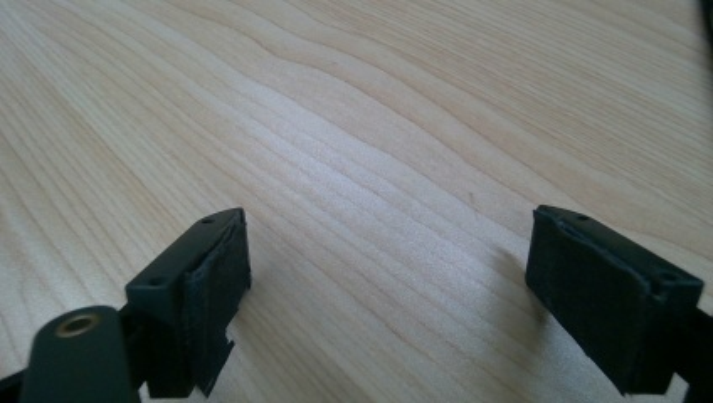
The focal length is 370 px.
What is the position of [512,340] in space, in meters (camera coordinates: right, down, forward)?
(0.041, 0.036, 0.095)

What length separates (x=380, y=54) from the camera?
0.484ft

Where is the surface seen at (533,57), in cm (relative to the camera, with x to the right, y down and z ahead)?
(7.2, -5.8, 14.7)

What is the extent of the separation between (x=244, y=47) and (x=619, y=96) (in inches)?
5.80

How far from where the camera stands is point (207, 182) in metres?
0.118

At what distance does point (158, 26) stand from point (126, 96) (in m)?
0.042

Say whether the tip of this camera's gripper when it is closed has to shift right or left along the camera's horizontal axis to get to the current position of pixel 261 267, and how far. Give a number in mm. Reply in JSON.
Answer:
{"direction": "left", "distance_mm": 36}

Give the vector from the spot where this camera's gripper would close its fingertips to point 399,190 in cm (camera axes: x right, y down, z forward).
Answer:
(0.5, -1.0, 0.4)

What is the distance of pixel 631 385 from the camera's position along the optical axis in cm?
6.2

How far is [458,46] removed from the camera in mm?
150

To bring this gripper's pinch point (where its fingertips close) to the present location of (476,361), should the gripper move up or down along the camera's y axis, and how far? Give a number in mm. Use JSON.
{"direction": "down", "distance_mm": 34}

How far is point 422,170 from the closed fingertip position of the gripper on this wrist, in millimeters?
23

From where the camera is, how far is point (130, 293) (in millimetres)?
55

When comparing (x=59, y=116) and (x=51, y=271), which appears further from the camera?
(x=59, y=116)

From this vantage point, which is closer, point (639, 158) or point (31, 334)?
point (31, 334)

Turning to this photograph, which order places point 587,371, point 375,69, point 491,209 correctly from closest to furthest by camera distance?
point 587,371 < point 491,209 < point 375,69

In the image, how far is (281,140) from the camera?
4.97 inches

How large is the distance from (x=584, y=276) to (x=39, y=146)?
0.166m

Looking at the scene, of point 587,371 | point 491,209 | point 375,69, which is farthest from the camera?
point 375,69

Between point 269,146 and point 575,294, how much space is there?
0.320 feet

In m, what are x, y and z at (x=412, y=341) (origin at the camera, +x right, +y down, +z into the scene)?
(0.015, 0.037, 0.095)

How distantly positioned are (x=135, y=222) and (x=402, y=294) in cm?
8.3

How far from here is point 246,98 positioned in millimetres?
136

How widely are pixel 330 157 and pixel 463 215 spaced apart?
47 mm

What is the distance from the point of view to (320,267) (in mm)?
104

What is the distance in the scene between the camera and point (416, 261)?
105 mm

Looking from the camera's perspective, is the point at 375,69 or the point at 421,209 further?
the point at 375,69
